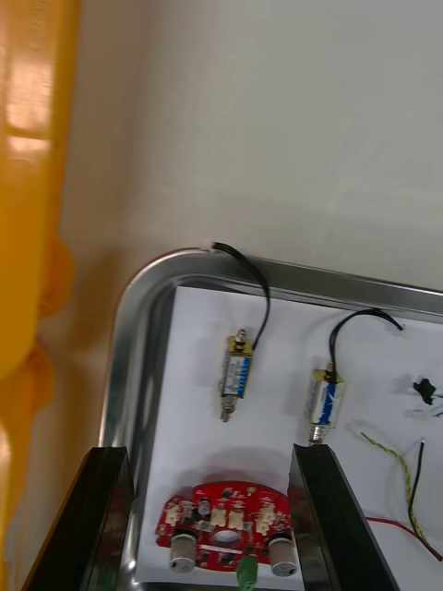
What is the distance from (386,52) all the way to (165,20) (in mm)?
108

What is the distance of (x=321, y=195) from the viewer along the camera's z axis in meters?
0.191

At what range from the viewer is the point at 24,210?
0.118 metres

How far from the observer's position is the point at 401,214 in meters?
0.196

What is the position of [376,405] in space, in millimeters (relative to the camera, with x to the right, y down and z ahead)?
(100, 73, 220)

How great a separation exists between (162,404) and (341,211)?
0.147 meters

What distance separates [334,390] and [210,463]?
0.289 ft

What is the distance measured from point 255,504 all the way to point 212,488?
0.096ft

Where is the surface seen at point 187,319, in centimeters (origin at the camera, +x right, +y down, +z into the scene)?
(-1.4, 1.8, 19.9)

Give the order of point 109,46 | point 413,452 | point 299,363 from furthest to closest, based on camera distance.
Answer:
point 413,452, point 299,363, point 109,46

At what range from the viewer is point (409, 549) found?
25.1cm

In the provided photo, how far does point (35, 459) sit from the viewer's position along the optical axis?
215 millimetres

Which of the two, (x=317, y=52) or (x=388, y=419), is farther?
(x=388, y=419)

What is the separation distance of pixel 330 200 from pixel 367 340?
0.273 ft

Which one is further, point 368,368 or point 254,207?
point 368,368

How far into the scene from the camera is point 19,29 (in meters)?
0.106

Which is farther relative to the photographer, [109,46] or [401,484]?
[401,484]

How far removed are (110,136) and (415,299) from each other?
16.9cm

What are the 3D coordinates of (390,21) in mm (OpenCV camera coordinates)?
(86, -128, 174)

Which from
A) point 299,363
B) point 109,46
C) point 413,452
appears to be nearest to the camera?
point 109,46

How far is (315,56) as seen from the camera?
175 millimetres

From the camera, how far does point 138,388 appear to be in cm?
19.3

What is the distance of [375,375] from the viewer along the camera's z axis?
21.5cm
